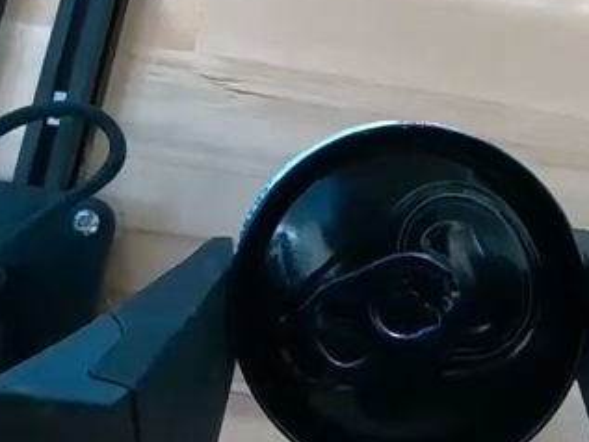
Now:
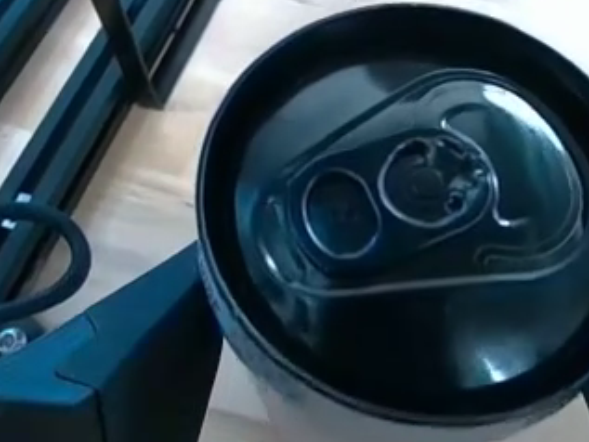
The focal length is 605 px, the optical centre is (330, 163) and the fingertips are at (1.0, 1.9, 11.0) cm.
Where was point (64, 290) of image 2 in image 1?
[109, 173]
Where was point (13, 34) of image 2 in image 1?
out of view
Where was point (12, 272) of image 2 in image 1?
[69, 158]
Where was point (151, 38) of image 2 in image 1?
out of view
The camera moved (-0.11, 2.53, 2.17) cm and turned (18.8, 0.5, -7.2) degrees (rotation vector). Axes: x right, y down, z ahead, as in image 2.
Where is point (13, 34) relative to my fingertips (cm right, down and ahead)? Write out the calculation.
In image 1: out of view, so can't triangulate
Depth by eye ≈ 25.2 cm
Right of the camera = (x - centre x) × depth / focal length = (13 - 330) × 25.2 / 605 = -13.2 cm
Down from the camera = (y - centre y) × depth / focal length = (34 - 163) × 25.2 / 605 = -5.4 cm
Offset = (right, down, depth) - fingertips = (-13.2, -5.4, 25.2) - (1.0, 1.9, 11.0) = (-14.2, -7.3, 14.2) cm
Would the fingertips close on that exact spot? no
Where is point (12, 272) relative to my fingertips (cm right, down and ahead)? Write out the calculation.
In image 1: (69, 158)
Lens distortion: small
Without the rotation = (69, 158) rotated by (-18.8, -0.5, 7.2) degrees = (41, 327)
Shift in y = 327 - 272 = 55 px
Pixels from centre = 327 - 163 = 164 px
Depth = (focal length × move down - pixels from centre × move ahead) / shift = (605 × 2.53 - 164 × 2.17) / 55 = (1530.65 - 355.88) / 55 = 1174.77 / 55 = 21.4 cm
Right of the camera = (x - centre x) × depth / focal length = (12 - 330) × 21.4 / 605 = -11.2 cm
Down from the camera = (y - centre y) × depth / focal length = (272 - 163) × 21.4 / 605 = 3.9 cm
Offset = (right, down, depth) - fingertips = (-11.2, 3.9, 21.4) - (1.0, 1.9, 11.0) = (-12.2, 2.0, 10.4) cm
Would the fingertips close on that exact spot? no
